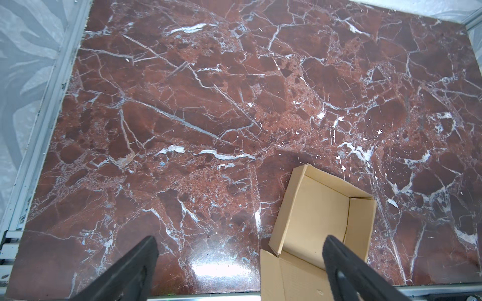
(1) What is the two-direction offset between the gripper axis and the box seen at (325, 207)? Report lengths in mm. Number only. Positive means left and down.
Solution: -183, 174
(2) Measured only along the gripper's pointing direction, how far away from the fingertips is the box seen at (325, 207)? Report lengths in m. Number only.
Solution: 0.204
